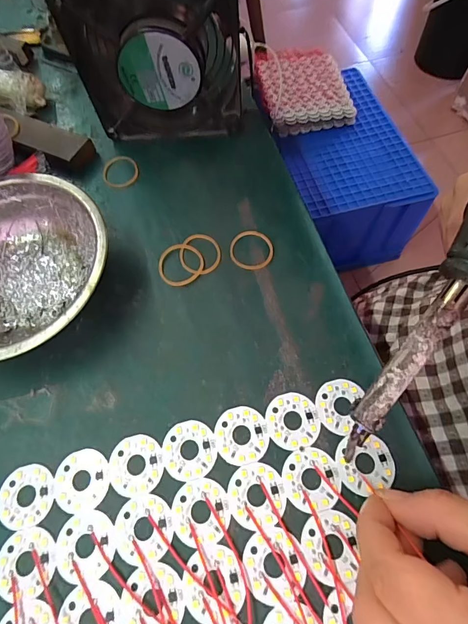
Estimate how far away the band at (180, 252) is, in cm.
26.4
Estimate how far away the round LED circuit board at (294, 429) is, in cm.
21.2
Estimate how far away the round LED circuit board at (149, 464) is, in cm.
20.6
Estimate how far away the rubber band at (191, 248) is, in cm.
26.7
